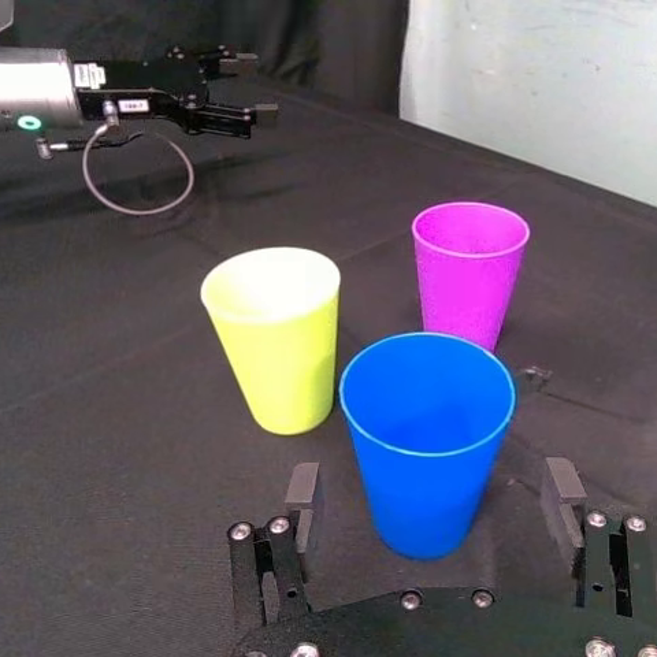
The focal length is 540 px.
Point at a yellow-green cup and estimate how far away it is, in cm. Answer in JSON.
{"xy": [270, 300], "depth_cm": 28.0}
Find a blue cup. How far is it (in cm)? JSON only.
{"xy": [427, 397], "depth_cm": 23.6}
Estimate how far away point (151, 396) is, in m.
0.306
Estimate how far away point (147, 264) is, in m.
0.419
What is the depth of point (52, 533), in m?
0.238
